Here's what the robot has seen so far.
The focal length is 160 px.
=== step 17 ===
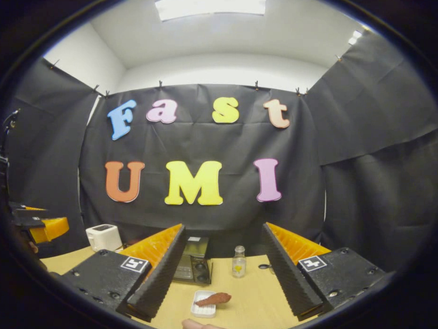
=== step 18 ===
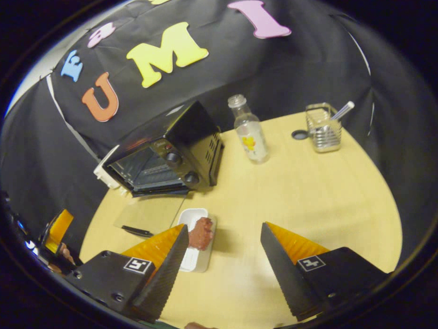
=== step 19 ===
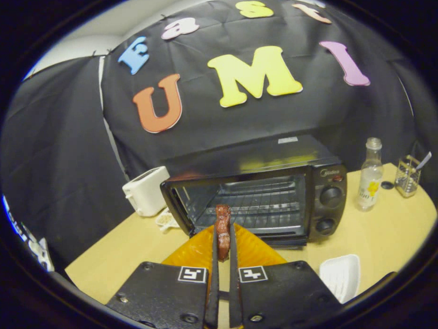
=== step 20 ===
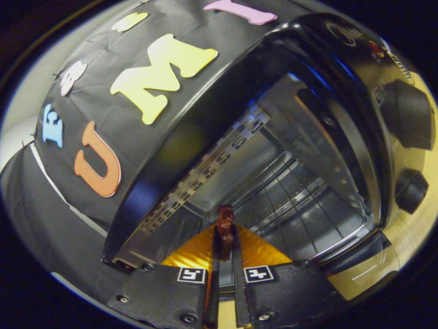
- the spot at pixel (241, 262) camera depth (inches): 2.9
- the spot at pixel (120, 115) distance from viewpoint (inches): 16.8
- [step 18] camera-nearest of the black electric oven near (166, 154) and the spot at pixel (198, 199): black electric oven near (166, 154)
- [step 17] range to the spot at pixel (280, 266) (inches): 3.1
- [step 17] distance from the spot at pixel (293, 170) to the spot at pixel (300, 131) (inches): 14.7
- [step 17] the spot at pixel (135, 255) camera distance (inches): 3.0
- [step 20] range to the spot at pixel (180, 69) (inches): 15.0
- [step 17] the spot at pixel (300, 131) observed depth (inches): 41.1
